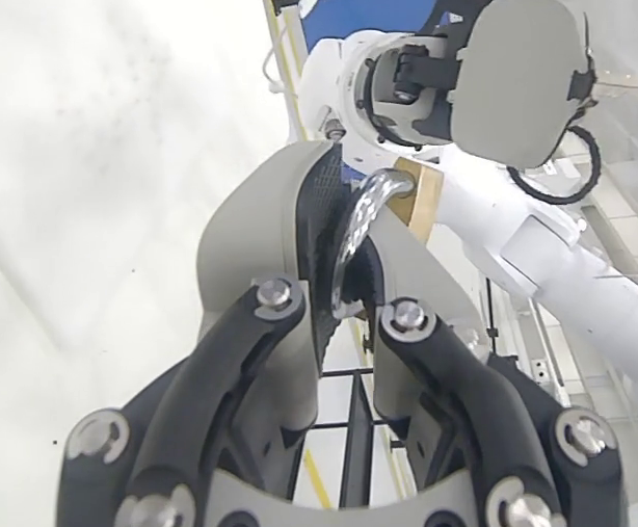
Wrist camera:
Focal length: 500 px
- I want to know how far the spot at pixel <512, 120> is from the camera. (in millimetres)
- About 175 millimetres.
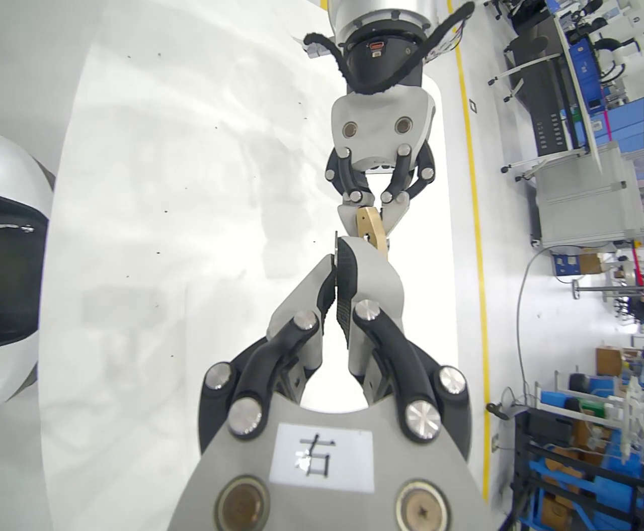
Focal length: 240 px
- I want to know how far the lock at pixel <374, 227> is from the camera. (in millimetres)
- About 172 millimetres.
